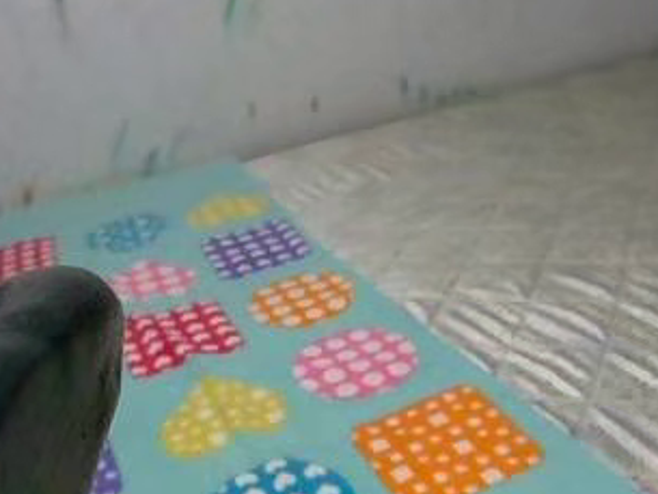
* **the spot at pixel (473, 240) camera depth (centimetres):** 108.3
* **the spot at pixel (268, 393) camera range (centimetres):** 83.3
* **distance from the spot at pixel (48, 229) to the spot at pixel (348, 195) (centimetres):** 43.4
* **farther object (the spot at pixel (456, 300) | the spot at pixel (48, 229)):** spot at pixel (48, 229)
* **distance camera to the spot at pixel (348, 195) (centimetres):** 127.7
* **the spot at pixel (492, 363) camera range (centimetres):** 82.6
